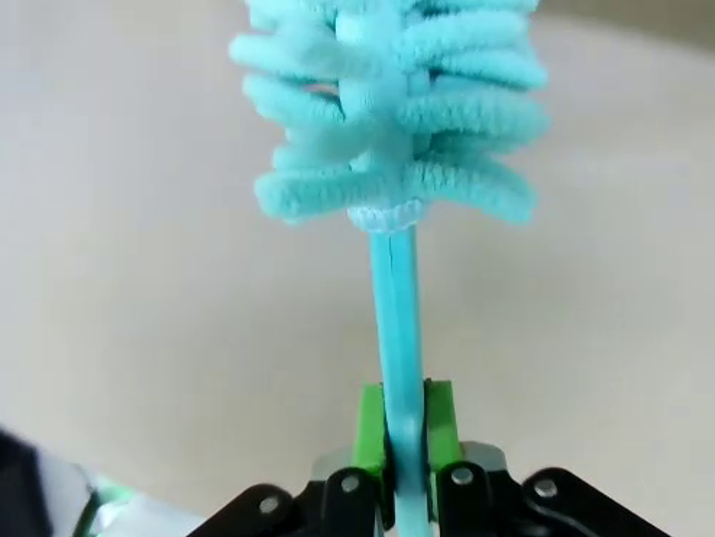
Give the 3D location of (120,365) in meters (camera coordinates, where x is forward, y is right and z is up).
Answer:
(0.385, -0.188, -0.077)

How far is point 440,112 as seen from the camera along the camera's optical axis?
0.399 feet

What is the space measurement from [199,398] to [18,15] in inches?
14.43

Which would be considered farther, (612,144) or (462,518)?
(612,144)

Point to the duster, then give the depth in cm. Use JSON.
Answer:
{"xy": [388, 67], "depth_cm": 12.2}

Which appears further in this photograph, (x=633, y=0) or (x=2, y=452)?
(x=2, y=452)

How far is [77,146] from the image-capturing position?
0.360 m

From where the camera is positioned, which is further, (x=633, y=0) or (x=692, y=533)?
(x=692, y=533)

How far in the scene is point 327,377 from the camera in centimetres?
34.3

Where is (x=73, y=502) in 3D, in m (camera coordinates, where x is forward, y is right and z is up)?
(1.644, -1.076, -0.883)

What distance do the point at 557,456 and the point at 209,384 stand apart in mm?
249

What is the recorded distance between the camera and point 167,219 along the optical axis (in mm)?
351

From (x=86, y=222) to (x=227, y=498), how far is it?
0.244m

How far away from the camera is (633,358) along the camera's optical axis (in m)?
0.295

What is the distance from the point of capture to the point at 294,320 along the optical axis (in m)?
0.342

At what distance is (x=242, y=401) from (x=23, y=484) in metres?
1.849

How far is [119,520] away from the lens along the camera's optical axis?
529 mm

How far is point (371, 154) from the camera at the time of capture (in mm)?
124
